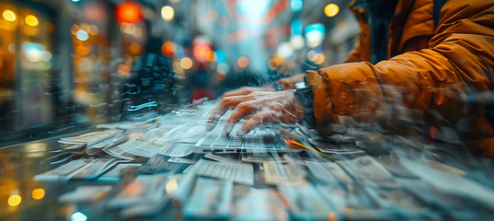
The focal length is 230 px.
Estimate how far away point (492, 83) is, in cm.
30.1
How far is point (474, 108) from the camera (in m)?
0.286
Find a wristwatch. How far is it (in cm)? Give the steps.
Pixel: (306, 103)
Opposite edges: (301, 82), (313, 128)
Span in the image = √((313 − 301)² + (128 − 82)²) = 48 px
Physical span ≈ 7.0 cm
Distance from the camera = focal length × physical span ÷ span in the image = 230 × 7.0 ÷ 48 = 33.5 cm
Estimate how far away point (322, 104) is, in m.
0.322
